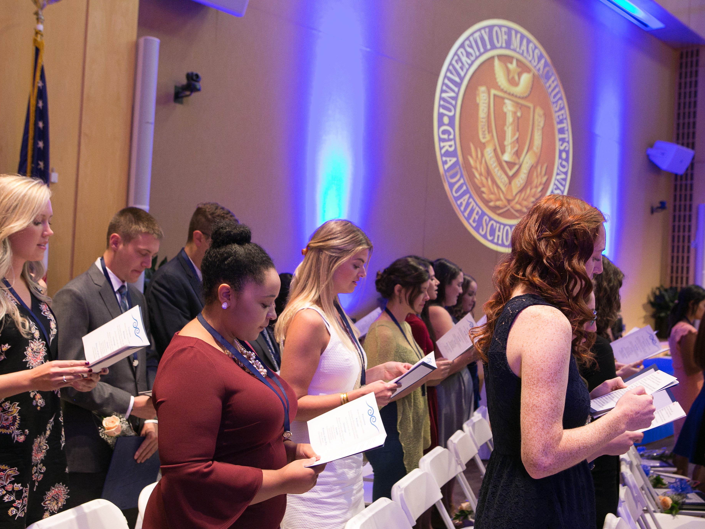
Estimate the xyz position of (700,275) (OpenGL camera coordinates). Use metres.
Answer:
(5.61, -0.18, -10.56)

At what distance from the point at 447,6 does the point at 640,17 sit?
465 cm

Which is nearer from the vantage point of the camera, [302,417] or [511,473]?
[511,473]

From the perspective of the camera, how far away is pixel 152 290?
3.22 metres

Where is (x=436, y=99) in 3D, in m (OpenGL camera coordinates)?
(0.86, 1.68, -6.69)

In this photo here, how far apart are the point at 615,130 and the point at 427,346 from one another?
7.01 metres

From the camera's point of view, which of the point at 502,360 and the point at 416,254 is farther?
the point at 416,254

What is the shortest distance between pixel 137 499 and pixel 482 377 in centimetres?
425

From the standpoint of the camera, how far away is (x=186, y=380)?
1372 millimetres

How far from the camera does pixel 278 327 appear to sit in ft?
7.61

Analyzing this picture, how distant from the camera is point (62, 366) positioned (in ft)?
6.00

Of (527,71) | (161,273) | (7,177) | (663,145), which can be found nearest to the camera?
(7,177)

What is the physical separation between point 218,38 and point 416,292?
2510 millimetres

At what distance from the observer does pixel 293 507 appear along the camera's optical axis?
2158 mm

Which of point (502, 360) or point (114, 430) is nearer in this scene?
point (502, 360)

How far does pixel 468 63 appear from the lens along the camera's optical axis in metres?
7.08

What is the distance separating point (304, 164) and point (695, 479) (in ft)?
12.3

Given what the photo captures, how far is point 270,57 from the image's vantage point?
515 cm

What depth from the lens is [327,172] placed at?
18.5 ft

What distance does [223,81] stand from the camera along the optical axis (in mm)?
4821

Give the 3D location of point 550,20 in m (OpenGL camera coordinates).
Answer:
(2.47, 3.04, -8.19)

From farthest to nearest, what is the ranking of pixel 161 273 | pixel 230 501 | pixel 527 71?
pixel 527 71 → pixel 161 273 → pixel 230 501

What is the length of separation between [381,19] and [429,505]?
4.82 meters
